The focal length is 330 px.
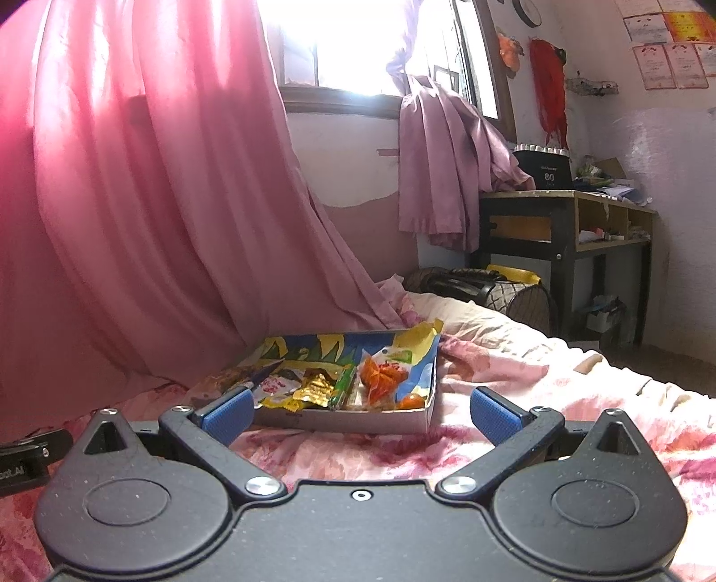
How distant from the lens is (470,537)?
0.042m

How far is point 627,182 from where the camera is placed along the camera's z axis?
3.923ft

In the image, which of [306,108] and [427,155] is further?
[427,155]

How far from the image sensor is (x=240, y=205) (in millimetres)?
647

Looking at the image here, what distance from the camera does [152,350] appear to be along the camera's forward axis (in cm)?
56.0

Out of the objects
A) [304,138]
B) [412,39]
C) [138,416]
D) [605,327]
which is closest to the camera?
[138,416]

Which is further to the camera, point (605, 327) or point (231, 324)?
point (605, 327)

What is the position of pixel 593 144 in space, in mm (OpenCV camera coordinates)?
(1323, -936, 1406)

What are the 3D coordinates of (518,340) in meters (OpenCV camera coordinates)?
(0.247, 0.051, 0.485)

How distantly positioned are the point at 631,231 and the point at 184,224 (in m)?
1.502

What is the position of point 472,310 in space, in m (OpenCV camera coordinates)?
(0.198, 0.005, 0.579)

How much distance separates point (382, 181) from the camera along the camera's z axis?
860mm

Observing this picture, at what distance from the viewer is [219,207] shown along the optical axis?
0.611 m

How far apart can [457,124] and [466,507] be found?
988mm

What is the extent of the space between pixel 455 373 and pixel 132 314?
59.0 cm

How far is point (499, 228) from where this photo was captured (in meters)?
0.946

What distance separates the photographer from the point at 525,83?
1.091m

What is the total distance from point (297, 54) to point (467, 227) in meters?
0.696

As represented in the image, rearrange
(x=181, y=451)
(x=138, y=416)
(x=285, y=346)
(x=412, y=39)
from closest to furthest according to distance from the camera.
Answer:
1. (x=181, y=451)
2. (x=138, y=416)
3. (x=285, y=346)
4. (x=412, y=39)

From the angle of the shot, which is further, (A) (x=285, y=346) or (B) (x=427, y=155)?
(B) (x=427, y=155)

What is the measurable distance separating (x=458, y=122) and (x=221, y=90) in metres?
0.638

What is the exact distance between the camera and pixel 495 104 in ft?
3.396

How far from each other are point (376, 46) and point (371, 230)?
24.20 inches
